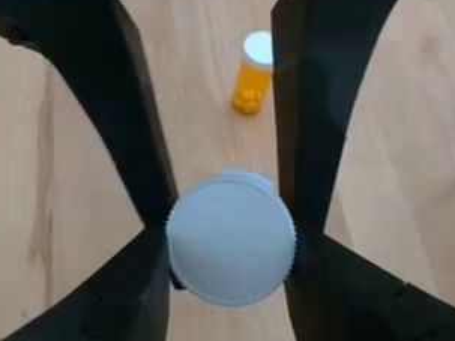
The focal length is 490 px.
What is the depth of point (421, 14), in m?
0.413
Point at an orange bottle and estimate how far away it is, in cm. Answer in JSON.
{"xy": [253, 84], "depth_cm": 32.0}
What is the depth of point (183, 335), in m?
0.274
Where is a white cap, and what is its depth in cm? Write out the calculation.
Pixel: (229, 221)
Opposite edges: (201, 183), (260, 300)
Apparent span = sqrt((260 - 201)^2 + (300 - 183)^2) = 131 px
Real span ≈ 2.6 cm
Depth = focal length * real span / apparent span = 490 * 2.6 / 131 = 9.7 cm
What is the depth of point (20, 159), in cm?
31.8
